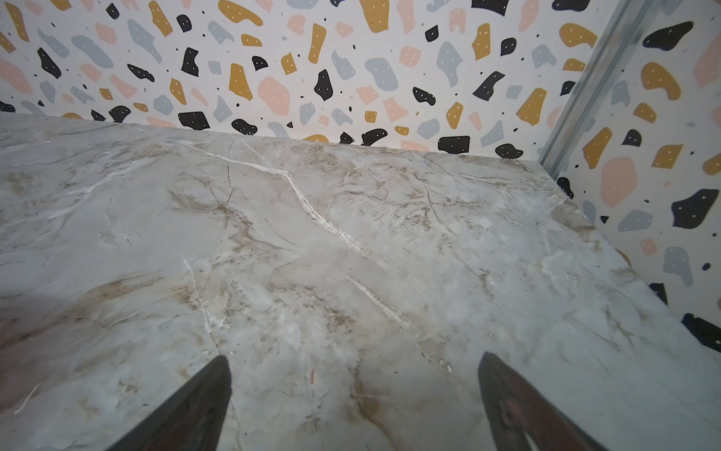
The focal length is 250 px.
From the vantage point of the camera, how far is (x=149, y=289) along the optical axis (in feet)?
0.718

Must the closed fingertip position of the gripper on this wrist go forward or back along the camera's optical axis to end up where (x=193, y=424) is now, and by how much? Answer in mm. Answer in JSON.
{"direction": "back", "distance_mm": 20}

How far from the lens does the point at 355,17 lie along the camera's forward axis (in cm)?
37.6

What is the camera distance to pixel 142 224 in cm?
27.7

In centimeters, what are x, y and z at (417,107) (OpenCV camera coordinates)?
(10.7, -18.8, 43.9)

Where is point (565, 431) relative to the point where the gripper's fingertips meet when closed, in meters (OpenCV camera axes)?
(0.050, -0.004, -0.034)

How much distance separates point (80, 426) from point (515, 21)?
0.587m

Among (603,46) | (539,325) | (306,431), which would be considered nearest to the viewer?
(306,431)

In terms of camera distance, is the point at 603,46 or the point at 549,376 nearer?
the point at 549,376

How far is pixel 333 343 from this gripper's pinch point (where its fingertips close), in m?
0.106

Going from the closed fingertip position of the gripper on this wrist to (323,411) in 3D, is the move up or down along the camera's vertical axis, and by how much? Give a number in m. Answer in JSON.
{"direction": "down", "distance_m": 0.061}

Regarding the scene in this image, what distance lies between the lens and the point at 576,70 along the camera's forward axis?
0.386 m

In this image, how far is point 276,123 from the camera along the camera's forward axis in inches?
18.85

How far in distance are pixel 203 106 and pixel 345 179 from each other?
0.326 meters

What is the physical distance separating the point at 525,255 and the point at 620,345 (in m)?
0.096

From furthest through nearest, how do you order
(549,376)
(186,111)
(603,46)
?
(186,111) > (603,46) > (549,376)

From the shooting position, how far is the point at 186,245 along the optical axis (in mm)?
259

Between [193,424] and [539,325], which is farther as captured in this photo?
[539,325]

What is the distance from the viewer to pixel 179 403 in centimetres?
7.0

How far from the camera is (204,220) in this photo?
0.288m

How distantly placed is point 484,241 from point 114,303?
0.355 m

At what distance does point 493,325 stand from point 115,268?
0.342m

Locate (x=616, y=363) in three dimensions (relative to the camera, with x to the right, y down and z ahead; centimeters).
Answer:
(19.9, 10.0, 19.3)

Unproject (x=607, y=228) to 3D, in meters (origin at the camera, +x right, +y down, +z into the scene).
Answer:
(0.351, 0.007, 0.351)

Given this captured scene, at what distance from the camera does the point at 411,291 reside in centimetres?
23.1

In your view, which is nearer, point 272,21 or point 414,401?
point 414,401

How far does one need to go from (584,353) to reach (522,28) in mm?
400
